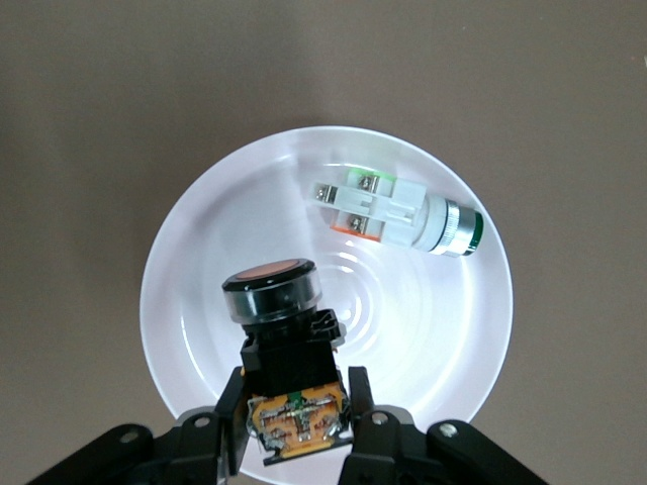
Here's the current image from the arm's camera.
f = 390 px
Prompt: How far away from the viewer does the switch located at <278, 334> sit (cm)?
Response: 13.1 centimeters

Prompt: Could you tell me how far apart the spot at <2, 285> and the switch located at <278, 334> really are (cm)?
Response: 15.9 centimeters

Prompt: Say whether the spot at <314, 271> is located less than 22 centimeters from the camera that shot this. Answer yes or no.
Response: yes

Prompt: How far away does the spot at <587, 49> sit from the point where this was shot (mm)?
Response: 203 millimeters

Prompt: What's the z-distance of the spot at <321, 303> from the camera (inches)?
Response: 8.0 inches

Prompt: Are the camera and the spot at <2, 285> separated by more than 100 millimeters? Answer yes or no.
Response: yes

